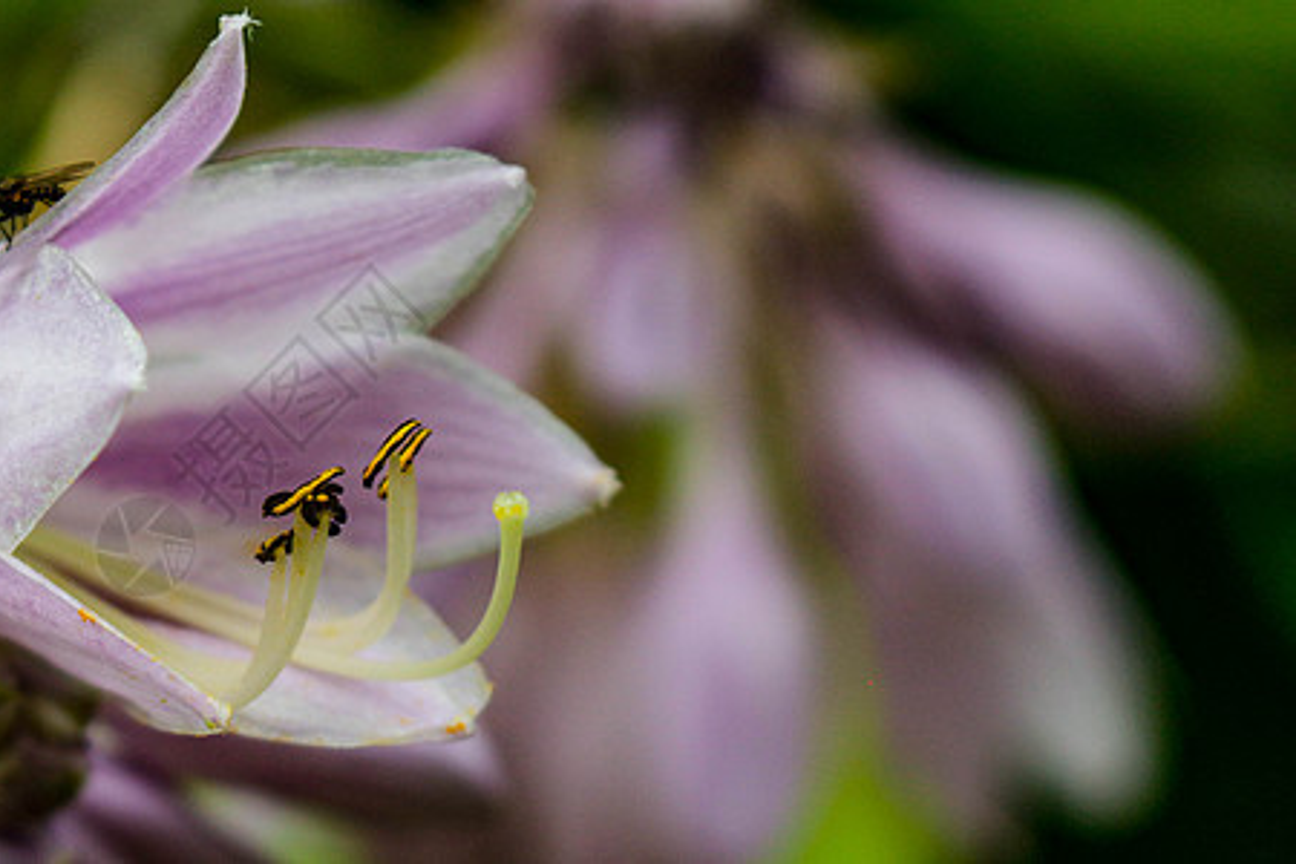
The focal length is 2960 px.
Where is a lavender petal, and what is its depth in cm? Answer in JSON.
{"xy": [306, 243], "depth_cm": 11.4}
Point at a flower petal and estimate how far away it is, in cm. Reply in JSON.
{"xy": [347, 436], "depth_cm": 11.6}
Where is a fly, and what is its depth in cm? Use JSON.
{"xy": [24, 197], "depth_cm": 11.8}
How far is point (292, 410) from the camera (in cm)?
11.5
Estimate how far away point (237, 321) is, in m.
0.12
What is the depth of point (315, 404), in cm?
11.5
